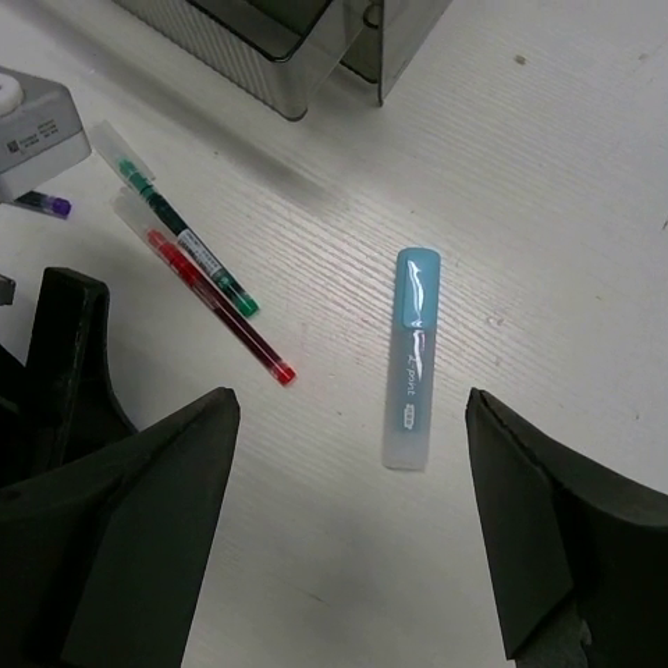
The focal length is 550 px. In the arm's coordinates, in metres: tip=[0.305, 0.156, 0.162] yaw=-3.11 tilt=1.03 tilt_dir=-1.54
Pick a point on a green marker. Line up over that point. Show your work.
Green marker: at (110, 145)
Going straight down, the gripper lands at: (362, 413)
Gap right in the image ≈ -0.147 m
Gap up in the image ≈ 0.150 m
Image right, in the arm's axes = (cos(yaw), sin(yaw)) = (cos(-3.11), sin(-3.11)) = (-1.000, -0.032)
Image up, in the arm's axes = (-sin(yaw), cos(yaw)) = (0.032, -1.000)
Move = gap right × image right + gap up × image up = -0.147 × (-1.000, -0.032) + 0.150 × (0.032, -1.000) = (0.152, -0.145) m
Target = tip + move = (0.305, 0.156) + (0.152, -0.145) = (0.457, 0.011) m
Distance to move = √(0.152² + (-0.145)²) = 0.210 m
Lined up already (within 0.02 m)? 0.210 ≥ 0.02, so no
